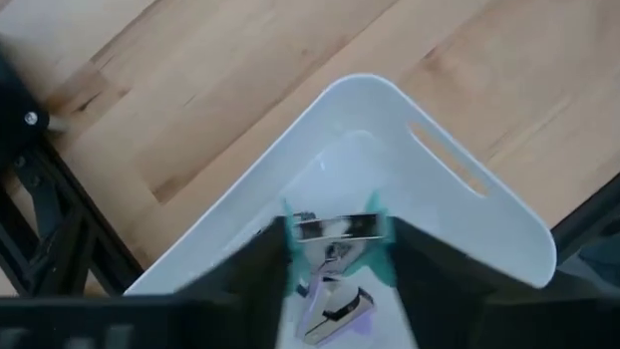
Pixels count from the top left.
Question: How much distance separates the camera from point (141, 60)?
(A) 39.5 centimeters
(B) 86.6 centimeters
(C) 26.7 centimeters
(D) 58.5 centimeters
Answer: (C)

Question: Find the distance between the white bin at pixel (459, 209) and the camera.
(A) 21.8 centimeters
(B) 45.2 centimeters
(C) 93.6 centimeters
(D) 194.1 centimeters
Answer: (A)

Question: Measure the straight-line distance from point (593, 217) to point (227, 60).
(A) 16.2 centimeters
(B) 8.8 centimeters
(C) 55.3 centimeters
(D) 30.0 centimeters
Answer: (D)

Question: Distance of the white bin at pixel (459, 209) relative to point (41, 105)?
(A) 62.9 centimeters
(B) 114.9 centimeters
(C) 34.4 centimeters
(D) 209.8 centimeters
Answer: (C)

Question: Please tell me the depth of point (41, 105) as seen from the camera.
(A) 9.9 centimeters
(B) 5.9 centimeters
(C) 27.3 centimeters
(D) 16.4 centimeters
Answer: (C)

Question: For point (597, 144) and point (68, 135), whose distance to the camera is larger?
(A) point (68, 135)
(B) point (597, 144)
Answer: (A)

